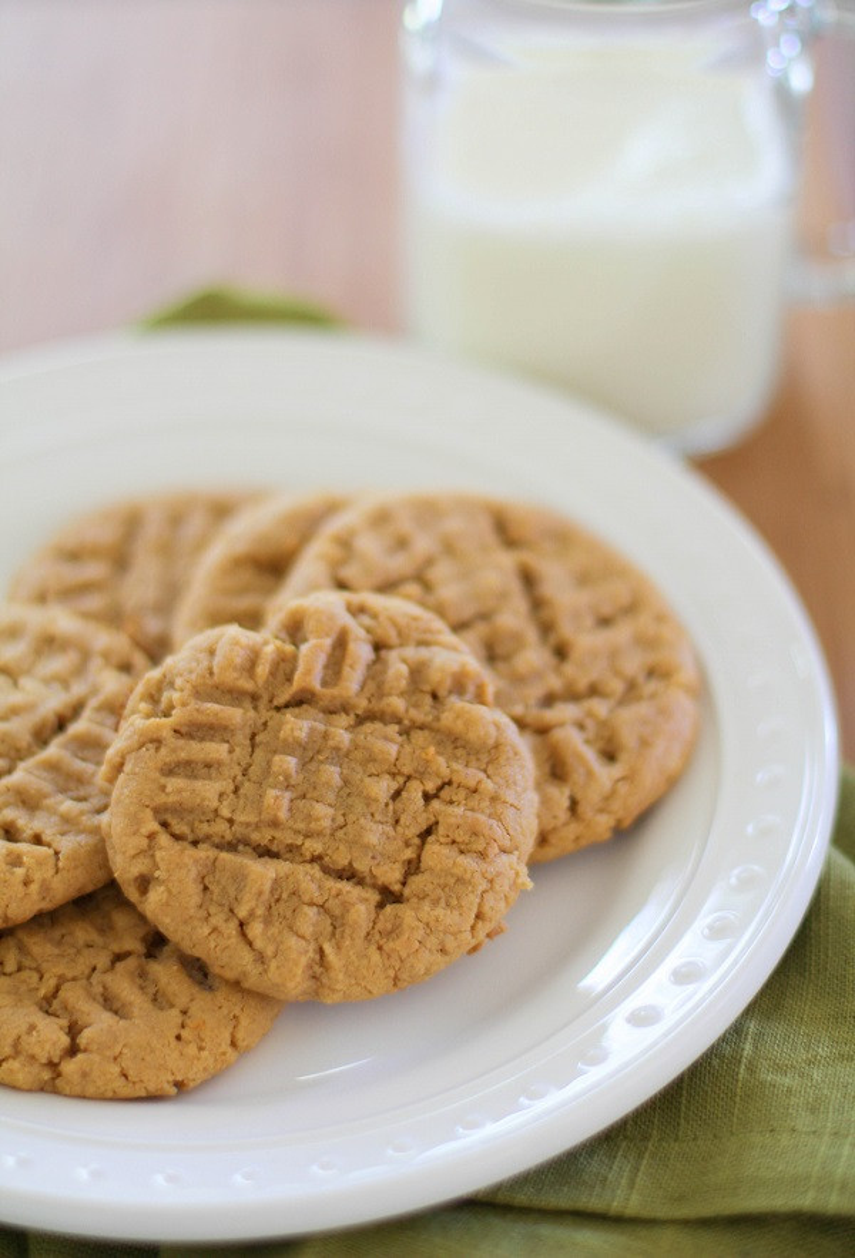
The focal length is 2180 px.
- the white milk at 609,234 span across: 0.07 meters
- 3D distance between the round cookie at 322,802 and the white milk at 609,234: 0.15 meters
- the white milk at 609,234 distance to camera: 0.44 meters
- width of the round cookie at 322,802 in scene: 0.07 meters
